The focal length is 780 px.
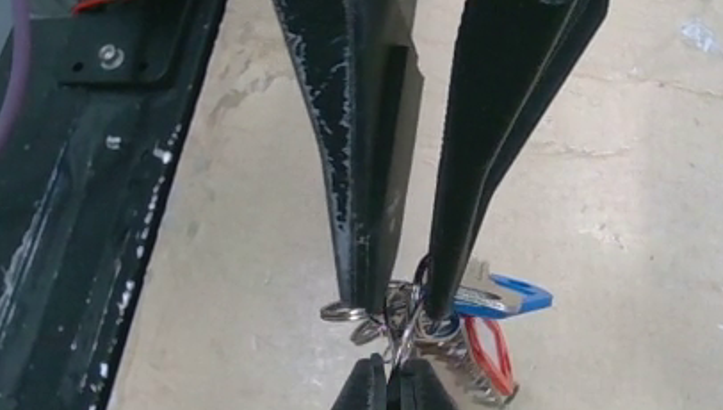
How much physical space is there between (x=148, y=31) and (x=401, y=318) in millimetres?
325

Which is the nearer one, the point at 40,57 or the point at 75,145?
the point at 75,145

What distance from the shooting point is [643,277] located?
12.12 inches

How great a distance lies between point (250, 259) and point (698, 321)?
19.7 cm

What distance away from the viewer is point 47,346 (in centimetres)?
36.7

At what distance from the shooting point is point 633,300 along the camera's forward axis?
12.01 inches

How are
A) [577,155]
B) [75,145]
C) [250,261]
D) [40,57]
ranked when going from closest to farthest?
[577,155] < [250,261] < [75,145] < [40,57]

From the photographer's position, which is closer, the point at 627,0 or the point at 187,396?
the point at 187,396

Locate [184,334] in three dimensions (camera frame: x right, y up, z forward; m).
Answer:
(-0.080, -0.059, 0.355)

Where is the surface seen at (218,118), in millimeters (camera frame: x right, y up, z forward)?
(-73, 44, 405)

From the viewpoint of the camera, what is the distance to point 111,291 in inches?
14.67

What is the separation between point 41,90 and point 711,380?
0.370m

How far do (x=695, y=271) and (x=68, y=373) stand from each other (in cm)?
27.8

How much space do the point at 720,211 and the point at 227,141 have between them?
0.235 meters

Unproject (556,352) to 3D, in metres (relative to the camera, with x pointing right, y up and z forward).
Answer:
(0.078, -0.059, 0.304)

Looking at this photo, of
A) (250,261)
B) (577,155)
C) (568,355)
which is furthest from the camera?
(250,261)

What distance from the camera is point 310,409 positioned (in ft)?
1.059

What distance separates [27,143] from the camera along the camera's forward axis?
424 millimetres

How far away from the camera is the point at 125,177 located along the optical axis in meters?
0.401

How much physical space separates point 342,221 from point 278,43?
0.944 feet

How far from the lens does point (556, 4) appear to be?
0.109 meters

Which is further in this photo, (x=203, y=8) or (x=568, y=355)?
(x=203, y=8)

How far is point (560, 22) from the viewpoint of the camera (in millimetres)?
111
